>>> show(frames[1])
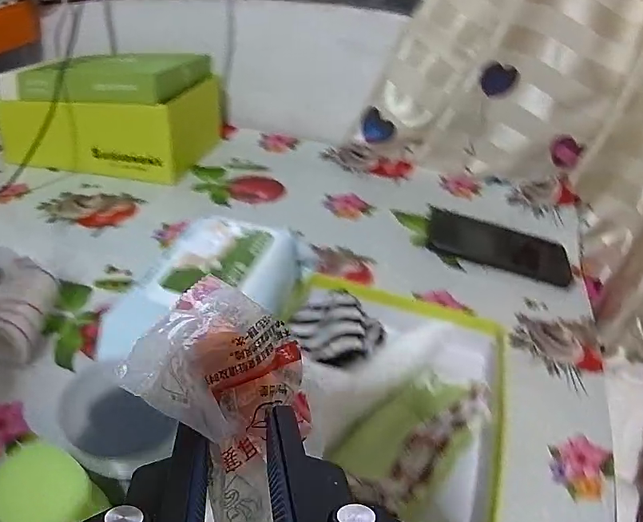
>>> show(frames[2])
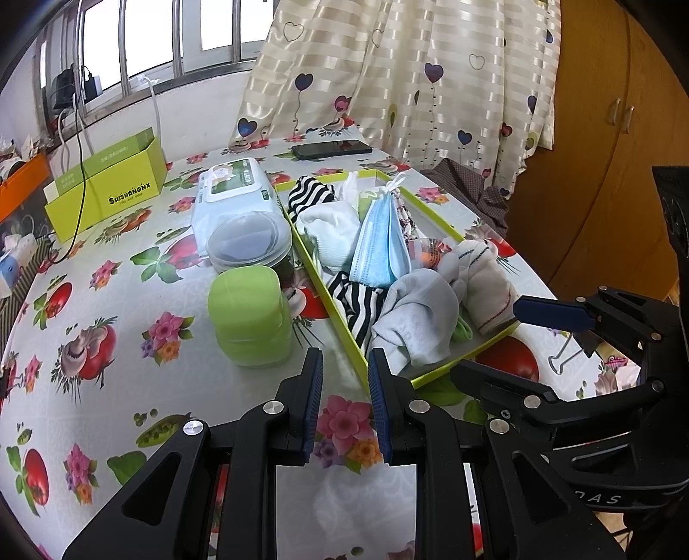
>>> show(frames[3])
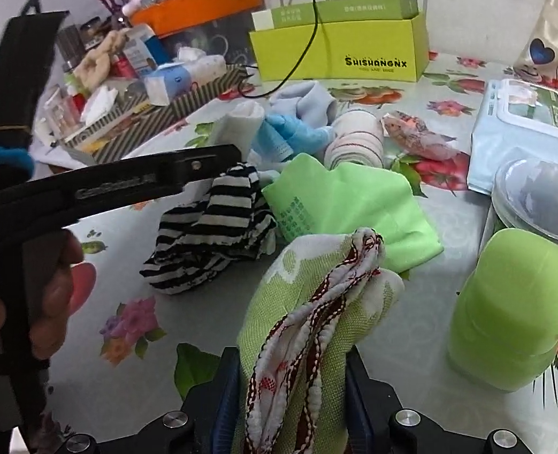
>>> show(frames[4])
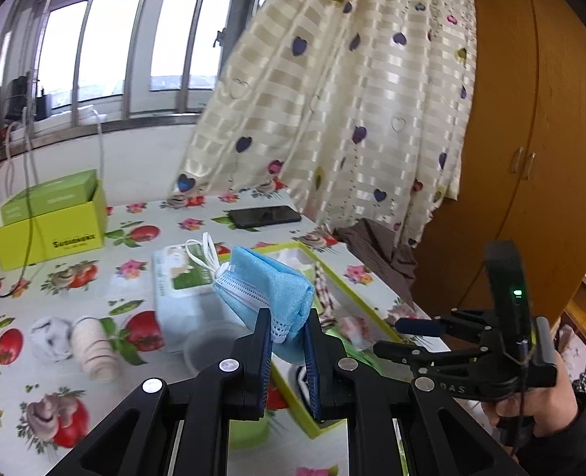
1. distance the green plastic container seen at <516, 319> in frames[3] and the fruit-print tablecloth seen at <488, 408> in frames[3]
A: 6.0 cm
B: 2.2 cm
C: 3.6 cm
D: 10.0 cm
A
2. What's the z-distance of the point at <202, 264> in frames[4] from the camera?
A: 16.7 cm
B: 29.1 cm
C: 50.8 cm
B
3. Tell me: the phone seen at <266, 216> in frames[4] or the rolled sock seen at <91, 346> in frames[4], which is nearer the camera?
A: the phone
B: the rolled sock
B
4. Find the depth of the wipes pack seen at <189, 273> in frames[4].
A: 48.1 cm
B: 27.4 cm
B
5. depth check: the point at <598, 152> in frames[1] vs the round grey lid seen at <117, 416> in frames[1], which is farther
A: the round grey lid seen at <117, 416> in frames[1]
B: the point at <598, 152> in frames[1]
B
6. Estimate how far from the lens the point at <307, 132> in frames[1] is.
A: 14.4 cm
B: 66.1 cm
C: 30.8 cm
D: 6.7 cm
B
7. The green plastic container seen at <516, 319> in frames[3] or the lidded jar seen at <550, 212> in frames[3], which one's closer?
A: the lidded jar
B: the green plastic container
B
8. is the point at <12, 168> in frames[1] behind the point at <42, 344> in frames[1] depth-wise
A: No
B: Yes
B
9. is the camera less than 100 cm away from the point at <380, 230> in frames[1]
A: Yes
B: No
A
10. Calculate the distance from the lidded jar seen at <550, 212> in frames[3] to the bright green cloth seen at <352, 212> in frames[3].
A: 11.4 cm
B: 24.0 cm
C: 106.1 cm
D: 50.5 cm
A
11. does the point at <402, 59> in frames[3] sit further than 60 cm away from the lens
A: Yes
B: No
B
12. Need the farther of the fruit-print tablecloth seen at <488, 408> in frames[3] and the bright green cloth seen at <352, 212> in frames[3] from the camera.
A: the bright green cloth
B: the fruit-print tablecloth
A
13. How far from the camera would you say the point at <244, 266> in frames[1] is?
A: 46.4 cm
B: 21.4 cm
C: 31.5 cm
C
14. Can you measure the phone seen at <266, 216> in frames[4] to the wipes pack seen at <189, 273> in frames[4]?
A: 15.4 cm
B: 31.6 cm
B
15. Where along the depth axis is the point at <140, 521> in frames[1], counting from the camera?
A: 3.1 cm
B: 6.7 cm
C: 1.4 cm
B
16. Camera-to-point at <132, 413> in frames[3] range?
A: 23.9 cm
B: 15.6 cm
B
